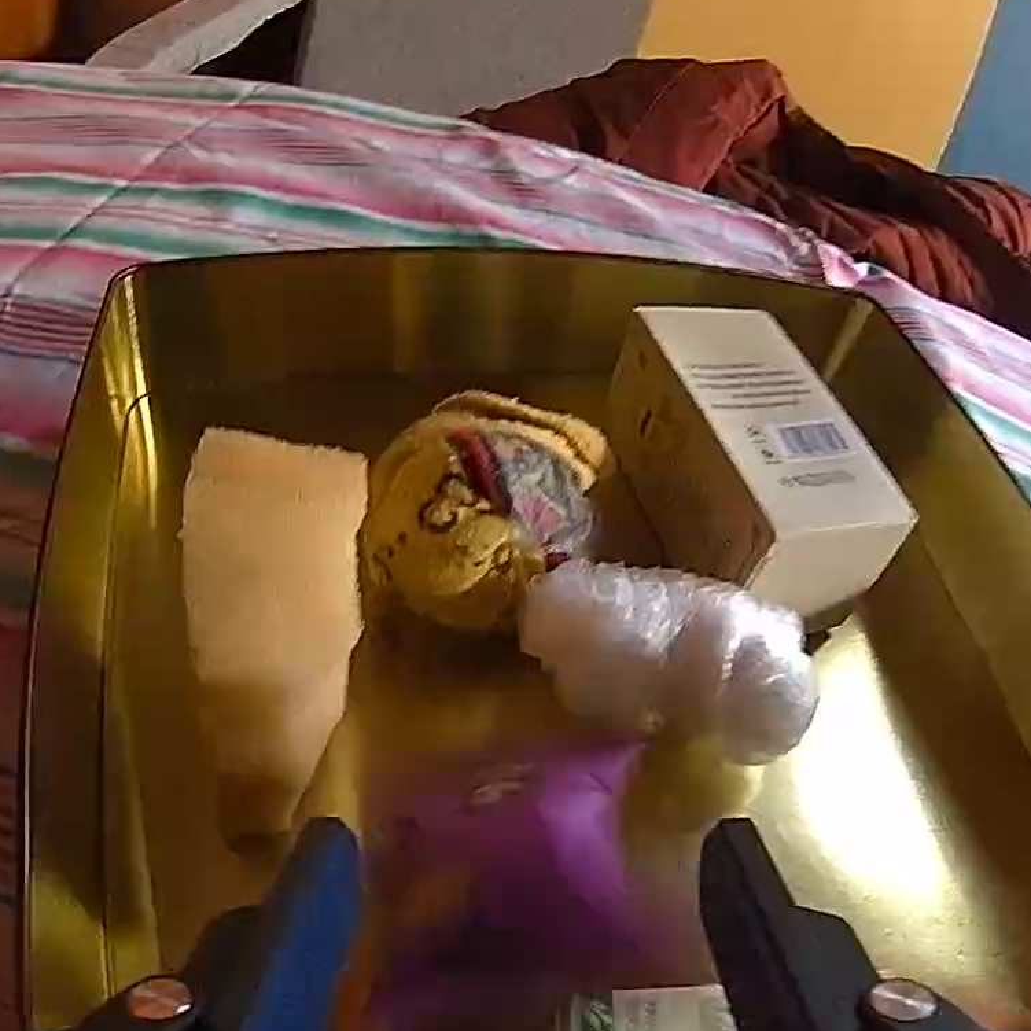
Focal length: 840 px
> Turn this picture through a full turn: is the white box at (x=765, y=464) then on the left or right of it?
Right.
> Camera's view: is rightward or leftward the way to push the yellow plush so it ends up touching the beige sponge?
Leftward.
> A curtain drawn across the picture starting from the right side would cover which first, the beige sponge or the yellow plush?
The yellow plush.
